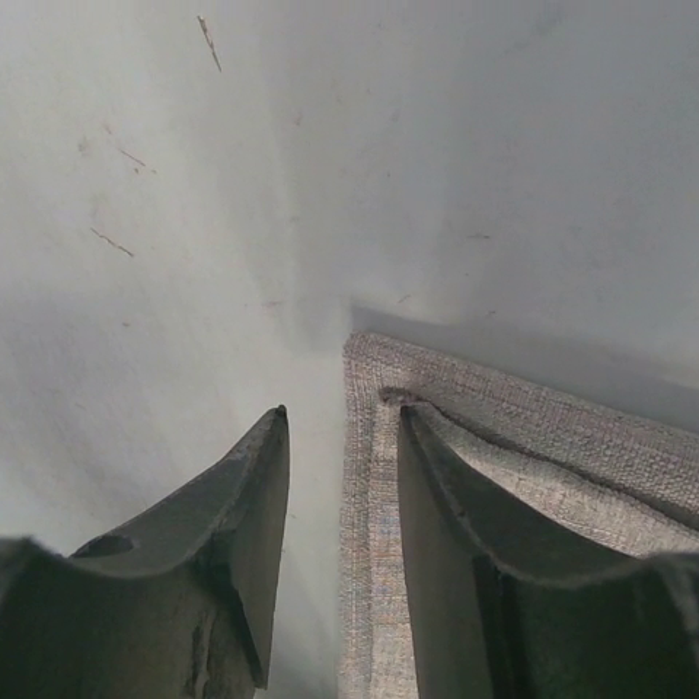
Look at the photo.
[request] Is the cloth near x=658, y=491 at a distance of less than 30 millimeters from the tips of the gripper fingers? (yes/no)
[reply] no
